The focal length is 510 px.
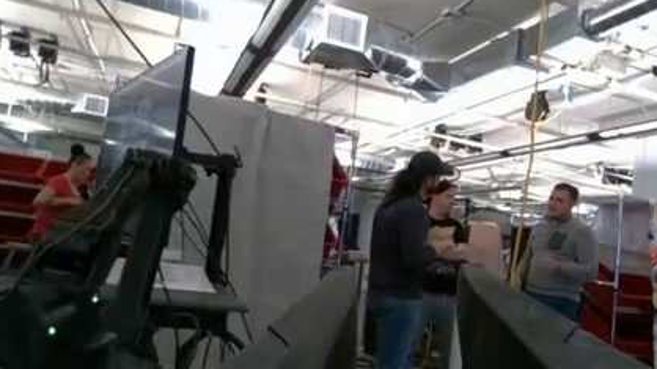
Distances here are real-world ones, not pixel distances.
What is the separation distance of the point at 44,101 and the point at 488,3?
4505 millimetres

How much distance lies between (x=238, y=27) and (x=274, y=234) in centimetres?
192.6

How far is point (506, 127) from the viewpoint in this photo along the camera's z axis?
5587 mm

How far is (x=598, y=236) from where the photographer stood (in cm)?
373.3

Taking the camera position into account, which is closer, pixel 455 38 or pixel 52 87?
pixel 455 38

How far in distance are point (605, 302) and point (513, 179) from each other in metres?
2.123

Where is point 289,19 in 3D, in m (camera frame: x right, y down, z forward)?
(-0.204, -0.900, 2.828)

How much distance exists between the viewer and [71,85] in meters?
5.577

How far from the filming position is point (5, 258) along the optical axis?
378.1cm

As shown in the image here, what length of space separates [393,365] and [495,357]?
276.5 cm

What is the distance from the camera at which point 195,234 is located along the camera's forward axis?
1678 mm

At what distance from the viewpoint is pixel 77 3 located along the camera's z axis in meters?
4.490

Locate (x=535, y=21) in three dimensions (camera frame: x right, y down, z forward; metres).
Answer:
(1.614, -1.271, 3.906)

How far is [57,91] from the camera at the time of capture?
5.505 meters

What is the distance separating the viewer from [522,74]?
167.83 inches

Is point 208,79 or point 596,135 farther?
point 596,135

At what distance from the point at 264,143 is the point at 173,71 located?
52.33 inches

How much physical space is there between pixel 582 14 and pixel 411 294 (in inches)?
92.21

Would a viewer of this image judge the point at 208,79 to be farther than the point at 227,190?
Yes

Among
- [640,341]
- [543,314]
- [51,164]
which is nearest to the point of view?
[543,314]

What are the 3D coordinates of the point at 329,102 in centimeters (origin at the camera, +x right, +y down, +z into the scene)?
(2.1, -84.2, 532.1)

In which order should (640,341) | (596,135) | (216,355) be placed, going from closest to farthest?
(216,355) → (640,341) → (596,135)

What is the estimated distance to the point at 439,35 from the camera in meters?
4.343
